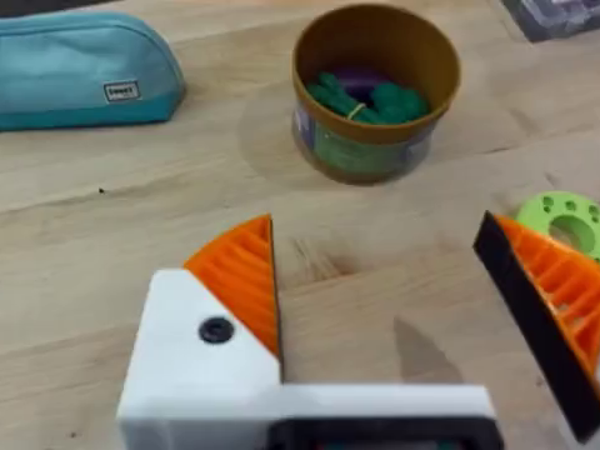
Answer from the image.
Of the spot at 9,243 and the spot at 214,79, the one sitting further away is the spot at 214,79.
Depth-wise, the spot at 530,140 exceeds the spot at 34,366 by 11 cm.
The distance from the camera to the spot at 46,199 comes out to 35 cm.
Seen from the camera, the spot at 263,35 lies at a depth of 43 cm.
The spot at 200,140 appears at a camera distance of 39 cm.
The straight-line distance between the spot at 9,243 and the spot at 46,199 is 4 cm.
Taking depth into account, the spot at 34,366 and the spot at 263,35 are 34 cm apart.
